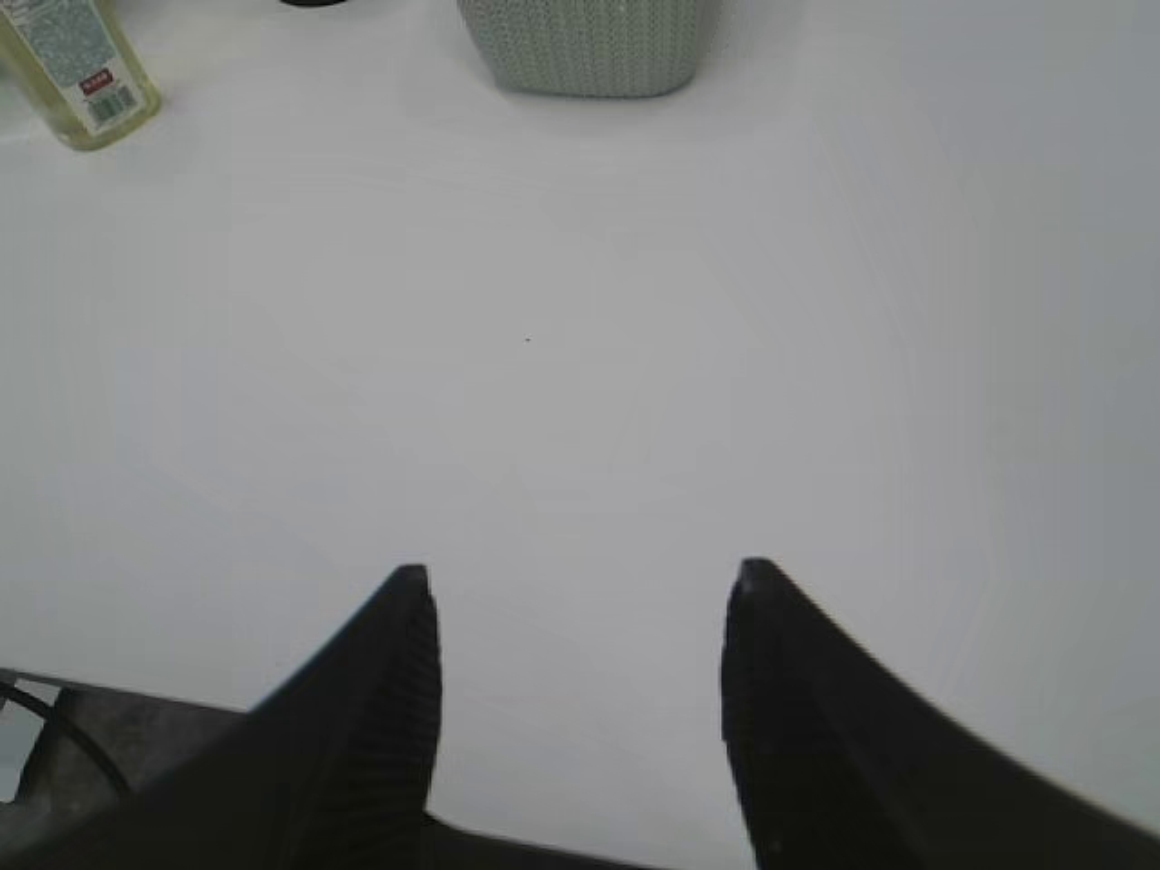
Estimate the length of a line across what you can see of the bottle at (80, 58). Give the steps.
Real span ≈ 6.0 cm
Endpoints: (23, 89), (122, 36)
Span in pixels = √((122 - 23)² + (89 - 36)²) = 112 px
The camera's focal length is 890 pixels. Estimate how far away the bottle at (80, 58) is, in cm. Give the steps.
Depth = focal length · real span / span in pixels = 890 · 6.0 / 112 = 47.7 cm
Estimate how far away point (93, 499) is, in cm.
38.9
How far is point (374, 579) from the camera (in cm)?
35.7
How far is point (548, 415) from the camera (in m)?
0.39
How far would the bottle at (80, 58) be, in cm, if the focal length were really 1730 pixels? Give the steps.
Depth = focal length · real span / span in pixels = 1730 · 6.0 / 112 = 92.7 cm
